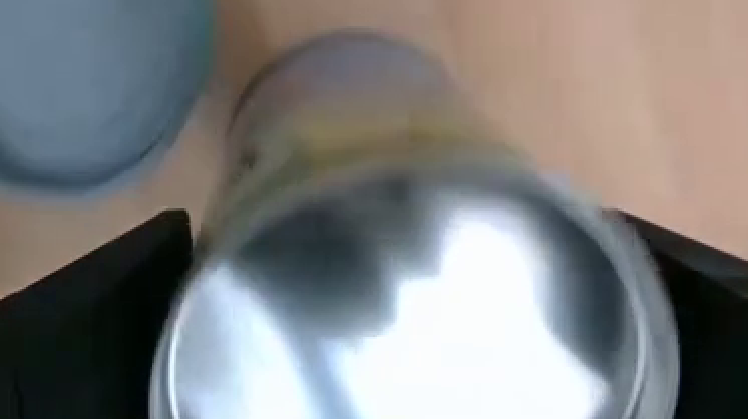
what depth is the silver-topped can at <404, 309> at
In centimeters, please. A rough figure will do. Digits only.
8
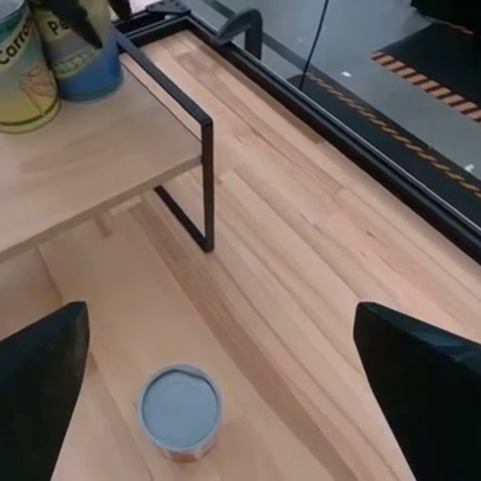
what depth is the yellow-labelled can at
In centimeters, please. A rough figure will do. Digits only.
34
